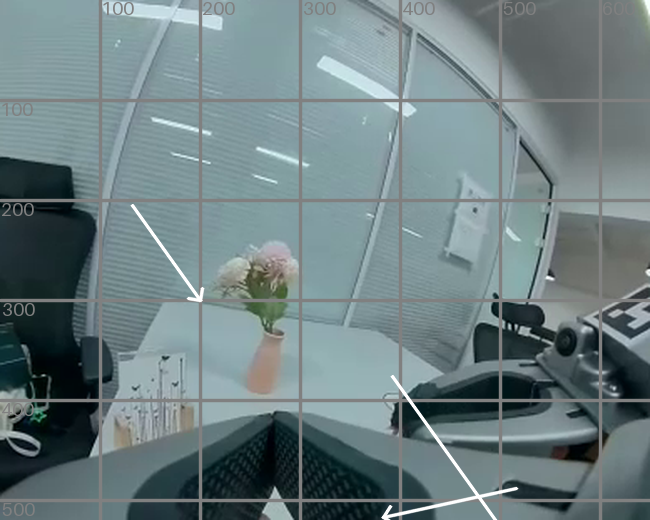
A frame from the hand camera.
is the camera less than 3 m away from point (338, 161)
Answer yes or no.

Yes.

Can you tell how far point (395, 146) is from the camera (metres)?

1.195

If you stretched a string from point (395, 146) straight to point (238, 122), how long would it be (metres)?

0.735

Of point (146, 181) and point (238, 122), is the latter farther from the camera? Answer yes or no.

Yes.

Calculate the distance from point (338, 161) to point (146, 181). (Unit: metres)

0.784

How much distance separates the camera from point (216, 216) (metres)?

0.899

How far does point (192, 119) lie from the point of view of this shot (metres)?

0.813

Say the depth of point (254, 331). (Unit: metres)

0.779

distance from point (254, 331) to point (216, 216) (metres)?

0.464

